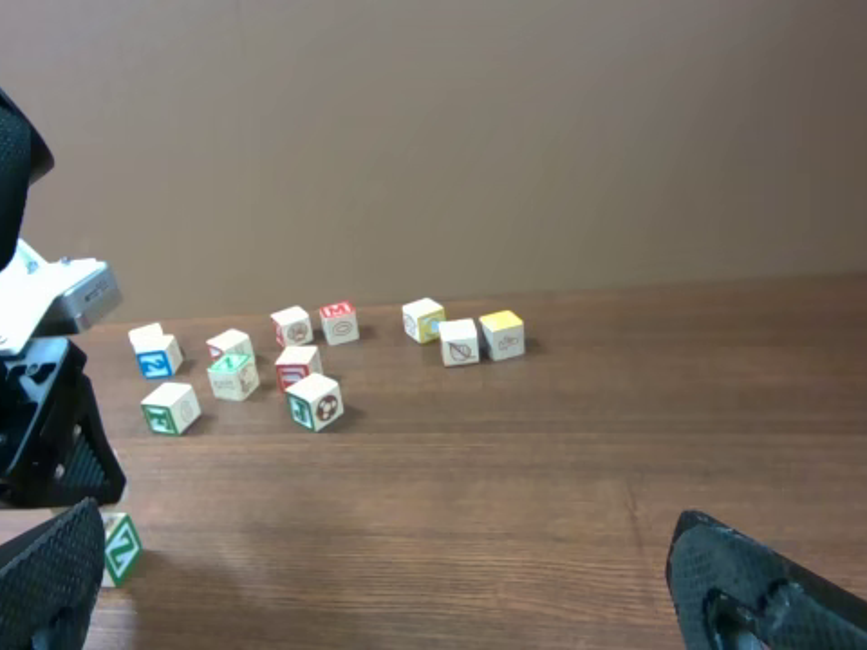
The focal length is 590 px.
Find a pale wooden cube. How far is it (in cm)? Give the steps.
Pixel: (313, 394)
Edges: (291, 416), (338, 389)
Apparent span = sqrt((338 - 291)**2 + (416 - 389)**2) = 54 px
True span ~ 4.3 cm
Distance = focal length * true span / apparent span = 590 * 4.3 / 54 = 47.0 cm
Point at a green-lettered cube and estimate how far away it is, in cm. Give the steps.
Pixel: (125, 547)
Edges: (122, 513), (122, 584)
Apparent span = 584 - 513 = 71 px
True span ~ 4.1 cm
Distance = focal length * true span / apparent span = 590 * 4.1 / 71 = 34.1 cm
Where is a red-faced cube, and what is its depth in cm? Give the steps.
Pixel: (297, 362)
Edges: (277, 372), (318, 353)
Apparent span = sqrt((318 - 277)**2 + (372 - 353)**2) = 45 px
True span ~ 3.8 cm
Distance = focal length * true span / apparent span = 590 * 3.8 / 45 = 49.8 cm
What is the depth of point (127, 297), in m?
0.69
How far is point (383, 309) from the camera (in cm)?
63.5
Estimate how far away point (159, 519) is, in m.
0.38
